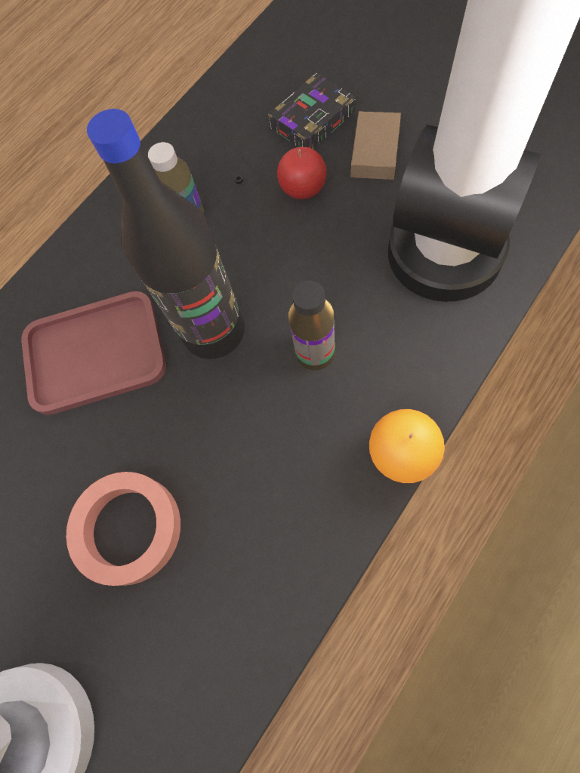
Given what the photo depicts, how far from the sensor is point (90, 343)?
2.085ft

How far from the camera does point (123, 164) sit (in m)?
0.363

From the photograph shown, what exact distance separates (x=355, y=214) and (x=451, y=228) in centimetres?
18.1

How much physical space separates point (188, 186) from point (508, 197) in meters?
0.358

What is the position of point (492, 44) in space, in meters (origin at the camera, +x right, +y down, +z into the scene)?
(0.143, -0.241, 0.374)

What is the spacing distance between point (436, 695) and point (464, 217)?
759 millimetres

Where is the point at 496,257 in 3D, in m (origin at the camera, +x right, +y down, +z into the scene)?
(0.206, -0.129, 0.529)

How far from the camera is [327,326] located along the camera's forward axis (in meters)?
0.515

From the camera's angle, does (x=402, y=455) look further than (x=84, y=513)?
No

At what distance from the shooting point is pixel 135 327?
2.092ft

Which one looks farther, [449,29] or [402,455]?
[449,29]

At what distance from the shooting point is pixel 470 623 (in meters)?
0.928

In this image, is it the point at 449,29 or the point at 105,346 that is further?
the point at 449,29

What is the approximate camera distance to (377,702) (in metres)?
1.126

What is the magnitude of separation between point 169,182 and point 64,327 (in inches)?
8.47

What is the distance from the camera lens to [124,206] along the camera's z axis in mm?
411

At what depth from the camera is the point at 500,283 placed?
616mm
